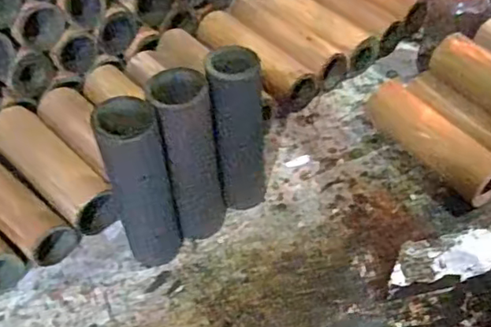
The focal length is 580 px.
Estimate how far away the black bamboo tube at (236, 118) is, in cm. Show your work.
Edges: (229, 46), (252, 207)
Physical size: about 16.3 cm
Size in the image = sqrt((252 - 229)^2 + (207 - 46)^2) = 163 px
Distance from the camera = focal length * physical size / size in the image = 580 * 16.3 / 163 = 58.0 cm
